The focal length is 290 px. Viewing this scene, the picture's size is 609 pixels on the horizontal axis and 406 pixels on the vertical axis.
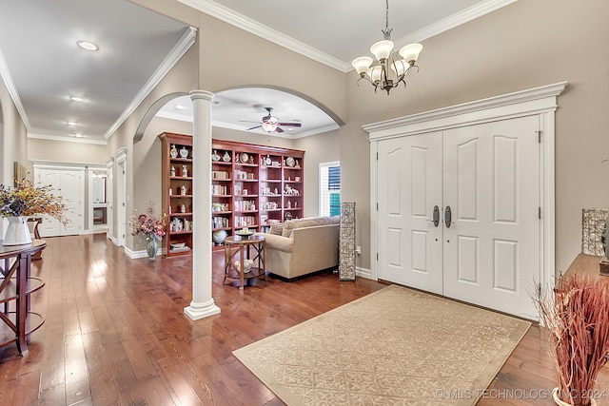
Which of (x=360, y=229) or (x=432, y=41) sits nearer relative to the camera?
(x=432, y=41)

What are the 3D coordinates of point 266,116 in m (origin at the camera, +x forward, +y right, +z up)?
(6.41, -0.84, 1.94)

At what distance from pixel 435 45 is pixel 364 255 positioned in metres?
3.04

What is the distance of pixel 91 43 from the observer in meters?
3.50

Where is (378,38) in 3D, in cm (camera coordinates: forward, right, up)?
(375, 96, 215)

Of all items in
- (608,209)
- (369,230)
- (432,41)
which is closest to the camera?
(608,209)

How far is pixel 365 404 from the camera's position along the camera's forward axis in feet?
5.84

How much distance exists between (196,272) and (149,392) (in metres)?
1.31

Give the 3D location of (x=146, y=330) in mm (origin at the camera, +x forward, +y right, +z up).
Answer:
(2768, -1529, -1231)

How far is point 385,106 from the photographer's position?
13.6ft

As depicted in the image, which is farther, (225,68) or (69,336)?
(225,68)

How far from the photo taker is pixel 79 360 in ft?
7.43

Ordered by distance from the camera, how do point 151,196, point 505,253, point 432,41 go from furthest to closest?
point 151,196 → point 432,41 → point 505,253

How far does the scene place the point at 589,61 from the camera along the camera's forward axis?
2619mm

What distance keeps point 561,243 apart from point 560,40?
1958mm

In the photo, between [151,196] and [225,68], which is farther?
[151,196]

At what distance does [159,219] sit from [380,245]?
4609mm

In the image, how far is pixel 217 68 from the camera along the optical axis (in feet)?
10.4

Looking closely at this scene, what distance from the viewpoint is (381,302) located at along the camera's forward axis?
136 inches

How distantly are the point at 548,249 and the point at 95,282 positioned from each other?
5.71m

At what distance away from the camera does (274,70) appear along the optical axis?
146 inches

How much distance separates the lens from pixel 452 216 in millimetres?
3492

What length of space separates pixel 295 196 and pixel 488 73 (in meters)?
6.04
